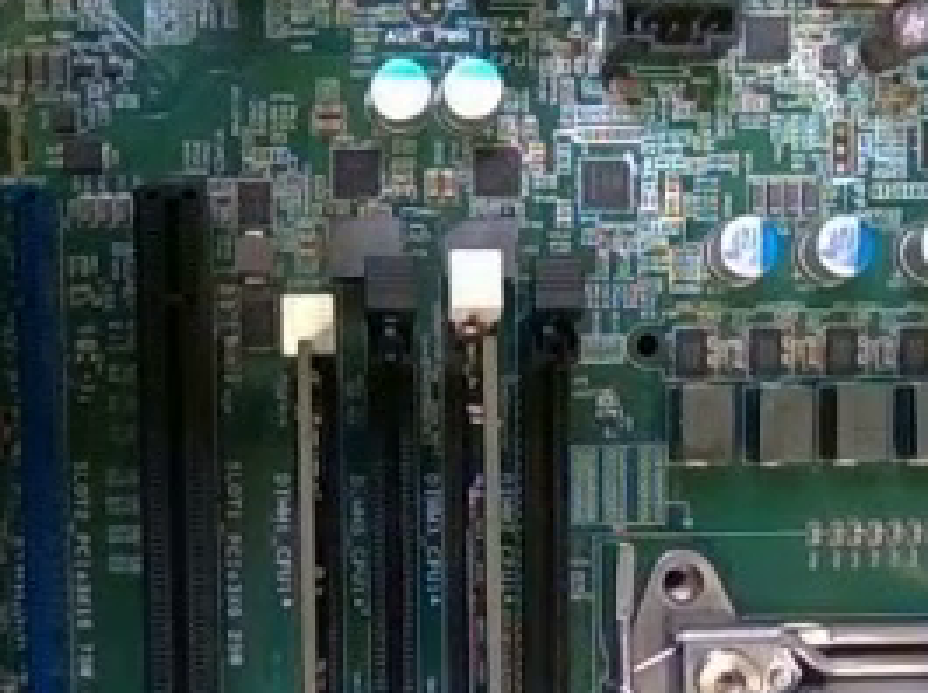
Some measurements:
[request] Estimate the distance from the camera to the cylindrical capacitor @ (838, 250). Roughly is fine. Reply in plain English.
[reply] Close to 181 millimetres.
